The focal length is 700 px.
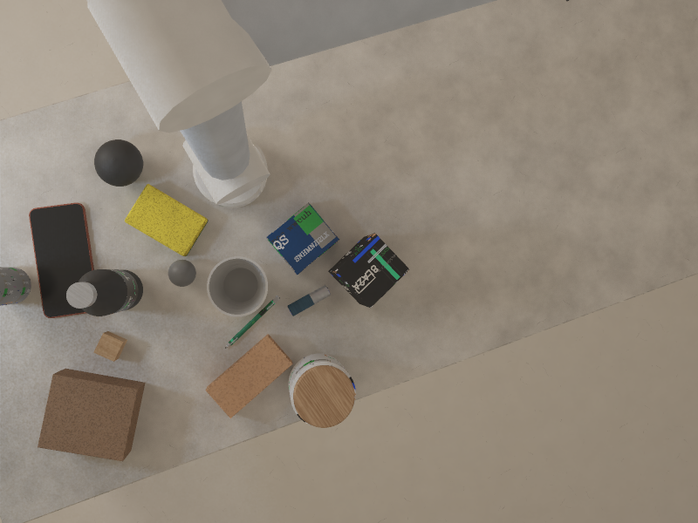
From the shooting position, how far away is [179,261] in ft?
3.295

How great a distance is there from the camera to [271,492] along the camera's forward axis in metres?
1.953

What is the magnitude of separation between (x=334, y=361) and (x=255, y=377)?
0.119 metres

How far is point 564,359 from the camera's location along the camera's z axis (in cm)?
205.5

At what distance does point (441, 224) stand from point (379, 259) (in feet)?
0.571

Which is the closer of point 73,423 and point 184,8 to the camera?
point 184,8

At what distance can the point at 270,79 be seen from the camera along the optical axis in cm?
105.4

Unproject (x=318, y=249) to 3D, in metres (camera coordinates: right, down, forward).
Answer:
(-0.044, -0.017, 1.031)

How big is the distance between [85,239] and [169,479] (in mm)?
1114

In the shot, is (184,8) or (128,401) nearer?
(184,8)

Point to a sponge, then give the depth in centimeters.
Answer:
[166,220], 100.9 centimeters

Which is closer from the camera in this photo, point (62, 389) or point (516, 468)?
point (62, 389)

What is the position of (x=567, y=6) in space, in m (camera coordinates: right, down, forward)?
(0.347, -0.405, 1.109)

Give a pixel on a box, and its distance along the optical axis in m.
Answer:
(369, 270), 0.948 m

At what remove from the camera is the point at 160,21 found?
0.405m

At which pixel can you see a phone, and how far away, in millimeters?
[60, 254], 1008 millimeters

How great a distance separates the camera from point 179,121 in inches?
17.68

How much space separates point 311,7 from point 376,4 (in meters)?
0.047

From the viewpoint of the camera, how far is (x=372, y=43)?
3.519 ft

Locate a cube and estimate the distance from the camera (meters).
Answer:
(110, 346), 0.992 meters

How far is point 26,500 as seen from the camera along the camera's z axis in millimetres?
1006
